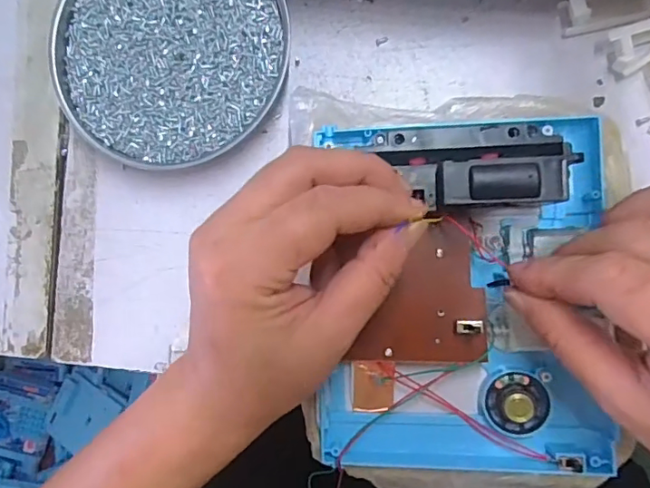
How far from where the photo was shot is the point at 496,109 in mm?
266

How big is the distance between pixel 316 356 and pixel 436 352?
7.7 cm

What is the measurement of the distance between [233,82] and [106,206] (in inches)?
4.28

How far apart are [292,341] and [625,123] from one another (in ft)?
0.712

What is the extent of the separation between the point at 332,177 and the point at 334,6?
14.6 centimetres

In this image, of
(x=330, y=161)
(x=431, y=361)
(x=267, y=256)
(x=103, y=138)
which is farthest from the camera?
(x=103, y=138)

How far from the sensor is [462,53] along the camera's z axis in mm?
297

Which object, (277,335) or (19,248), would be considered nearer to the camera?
(277,335)

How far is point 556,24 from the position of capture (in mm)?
289

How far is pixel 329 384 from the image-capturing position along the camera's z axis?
0.269 m

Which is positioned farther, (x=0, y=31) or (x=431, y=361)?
(x=0, y=31)

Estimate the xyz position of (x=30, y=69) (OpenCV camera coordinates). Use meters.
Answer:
(-0.183, -0.108, 0.308)

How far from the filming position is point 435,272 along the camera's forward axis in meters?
0.258

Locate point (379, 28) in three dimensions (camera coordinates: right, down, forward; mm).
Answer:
(30, -122, 299)

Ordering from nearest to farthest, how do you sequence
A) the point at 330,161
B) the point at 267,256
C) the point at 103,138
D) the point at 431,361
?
the point at 267,256 → the point at 330,161 → the point at 431,361 → the point at 103,138

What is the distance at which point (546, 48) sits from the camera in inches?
11.50

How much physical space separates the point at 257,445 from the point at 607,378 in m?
0.242

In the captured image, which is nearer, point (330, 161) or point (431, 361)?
point (330, 161)

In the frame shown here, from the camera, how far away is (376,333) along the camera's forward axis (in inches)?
10.27

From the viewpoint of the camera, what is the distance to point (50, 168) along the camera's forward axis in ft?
1.010

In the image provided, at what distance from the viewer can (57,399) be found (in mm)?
949

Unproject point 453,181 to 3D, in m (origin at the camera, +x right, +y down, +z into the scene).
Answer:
(0.054, -0.027, 0.229)
